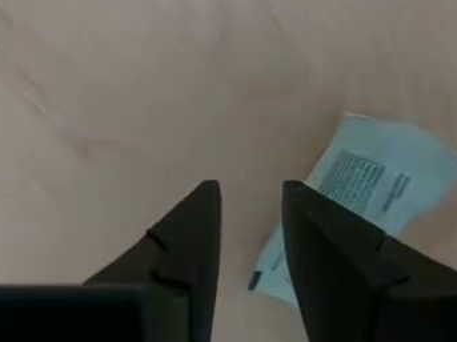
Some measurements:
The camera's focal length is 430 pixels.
Input: to point at the flat sachet at column 360, row 177 how must the gripper move in left right and up down
Output: 3.1 cm to the right, 0.2 cm up
Input: what's the forward distance to the flat sachet at column 360, row 177 from the fingertips along the gripper's pointing direction
Output: Roughly 0.9 cm
